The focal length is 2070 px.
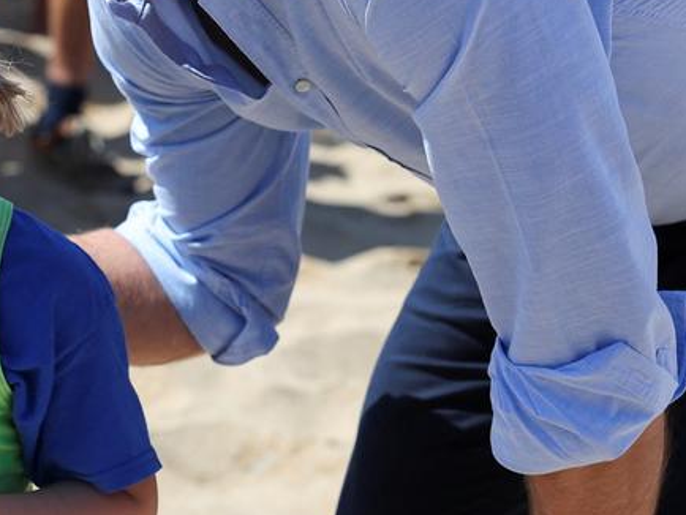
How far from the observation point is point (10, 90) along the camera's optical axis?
2125mm

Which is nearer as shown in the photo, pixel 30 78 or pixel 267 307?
pixel 267 307

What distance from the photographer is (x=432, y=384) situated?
2.38 m

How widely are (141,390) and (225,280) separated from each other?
5.01ft

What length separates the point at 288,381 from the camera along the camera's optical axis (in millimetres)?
4042

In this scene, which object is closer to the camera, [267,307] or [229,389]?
[267,307]

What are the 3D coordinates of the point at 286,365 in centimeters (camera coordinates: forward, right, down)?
(411, -11, 21)

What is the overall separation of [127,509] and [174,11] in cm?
53

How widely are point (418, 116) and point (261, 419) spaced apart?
211 centimetres

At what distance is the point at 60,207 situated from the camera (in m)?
4.89

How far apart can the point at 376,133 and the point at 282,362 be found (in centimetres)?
206

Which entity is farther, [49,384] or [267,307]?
[267,307]

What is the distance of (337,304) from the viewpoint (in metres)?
4.43

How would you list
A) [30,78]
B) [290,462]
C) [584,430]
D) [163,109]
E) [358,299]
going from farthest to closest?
[30,78]
[358,299]
[290,462]
[163,109]
[584,430]

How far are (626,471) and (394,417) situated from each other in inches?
19.1

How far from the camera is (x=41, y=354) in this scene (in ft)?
6.40

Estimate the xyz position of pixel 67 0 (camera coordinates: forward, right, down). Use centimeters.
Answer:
(498, -67, -62)

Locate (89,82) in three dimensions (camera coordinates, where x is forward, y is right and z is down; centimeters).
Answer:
(575, -71, -49)

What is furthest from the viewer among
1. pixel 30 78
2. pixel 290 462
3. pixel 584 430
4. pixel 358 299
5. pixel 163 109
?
pixel 30 78

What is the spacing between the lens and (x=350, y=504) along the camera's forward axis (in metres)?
2.40

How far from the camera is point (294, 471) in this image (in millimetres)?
3742

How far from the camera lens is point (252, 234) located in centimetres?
248

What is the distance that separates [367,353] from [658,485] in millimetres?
2180
